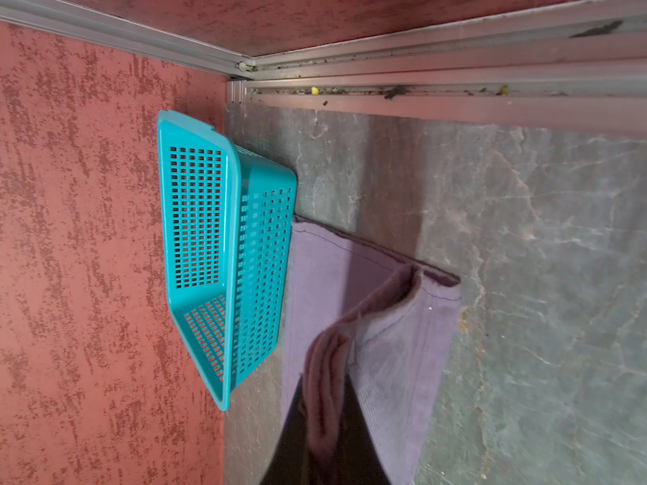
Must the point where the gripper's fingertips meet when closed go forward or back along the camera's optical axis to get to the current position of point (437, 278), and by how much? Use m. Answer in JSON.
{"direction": "forward", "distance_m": 0.140}

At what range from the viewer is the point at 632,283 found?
0.507 feet

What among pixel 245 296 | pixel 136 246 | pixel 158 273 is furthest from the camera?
pixel 158 273

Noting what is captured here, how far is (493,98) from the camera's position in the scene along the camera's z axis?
19.9cm

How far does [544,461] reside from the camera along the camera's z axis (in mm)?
200

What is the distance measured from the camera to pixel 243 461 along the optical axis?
67.3 cm

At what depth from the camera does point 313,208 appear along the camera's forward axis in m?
0.34

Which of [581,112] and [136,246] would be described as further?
[136,246]

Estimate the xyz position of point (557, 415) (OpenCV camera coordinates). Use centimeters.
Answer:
(16.0, 11.0, 19.0)

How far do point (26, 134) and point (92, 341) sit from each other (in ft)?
1.05

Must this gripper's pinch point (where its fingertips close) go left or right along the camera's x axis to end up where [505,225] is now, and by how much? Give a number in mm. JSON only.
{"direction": "right", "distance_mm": 129}

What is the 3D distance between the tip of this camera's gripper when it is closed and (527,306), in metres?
0.17

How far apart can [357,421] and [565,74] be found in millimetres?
227

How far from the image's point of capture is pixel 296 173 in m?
0.35

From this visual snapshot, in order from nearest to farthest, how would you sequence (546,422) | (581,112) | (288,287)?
(581,112) → (546,422) → (288,287)

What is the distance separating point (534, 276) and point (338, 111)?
0.22 meters

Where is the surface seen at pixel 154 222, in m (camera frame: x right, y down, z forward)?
(-0.302, -0.034, 0.480)

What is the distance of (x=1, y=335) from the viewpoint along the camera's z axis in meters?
0.39

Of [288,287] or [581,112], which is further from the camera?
[288,287]

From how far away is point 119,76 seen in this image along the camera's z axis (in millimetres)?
388

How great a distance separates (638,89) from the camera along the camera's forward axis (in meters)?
0.15

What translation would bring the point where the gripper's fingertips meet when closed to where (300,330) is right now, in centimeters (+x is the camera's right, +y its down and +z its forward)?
(-3.2, 6.9, 30.2)

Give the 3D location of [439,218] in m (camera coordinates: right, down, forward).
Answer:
(0.096, -0.019, 0.226)

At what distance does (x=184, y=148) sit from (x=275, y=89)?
17.1 centimetres

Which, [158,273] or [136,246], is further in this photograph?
[158,273]

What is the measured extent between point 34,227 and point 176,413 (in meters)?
0.49

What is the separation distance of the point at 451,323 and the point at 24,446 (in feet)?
2.28
